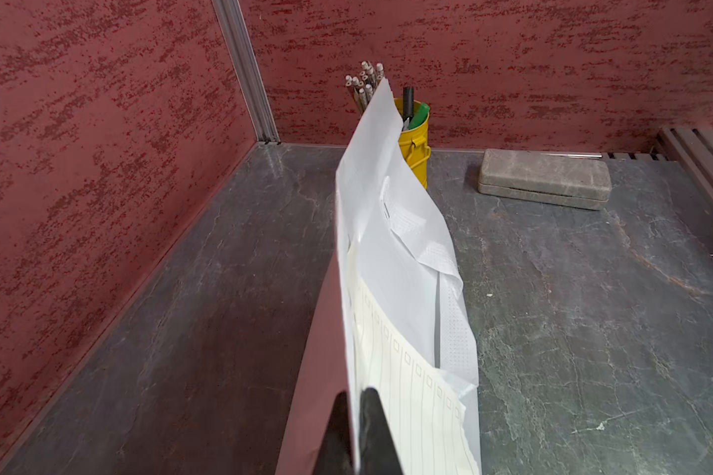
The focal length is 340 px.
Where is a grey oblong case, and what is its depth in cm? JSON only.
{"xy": [544, 180], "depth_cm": 45.8}
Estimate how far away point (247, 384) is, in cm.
34.2
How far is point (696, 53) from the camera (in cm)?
48.2
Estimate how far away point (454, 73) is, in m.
0.58
